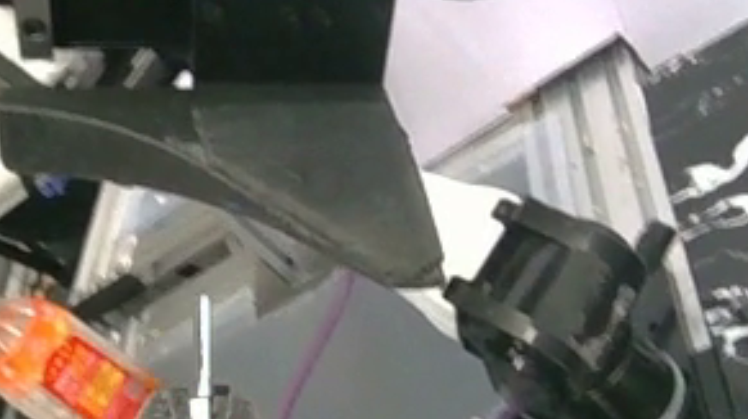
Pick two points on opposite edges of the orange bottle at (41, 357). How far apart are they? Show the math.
Physical size ≈ 8.4 cm
Endpoints: (8, 400), (74, 317)
Apparent size = √((74 - 8)² + (400 - 317)²) = 106 px
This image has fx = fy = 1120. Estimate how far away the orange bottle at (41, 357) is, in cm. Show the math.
Depth = focal length · physical size / apparent size = 1120 · 8.4 / 106 = 88.8 cm
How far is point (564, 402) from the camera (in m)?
0.53
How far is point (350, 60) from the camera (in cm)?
27.9
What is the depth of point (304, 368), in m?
0.83
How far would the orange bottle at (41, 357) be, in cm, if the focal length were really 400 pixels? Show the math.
Depth = focal length · physical size / apparent size = 400 · 8.4 / 106 = 31.7 cm
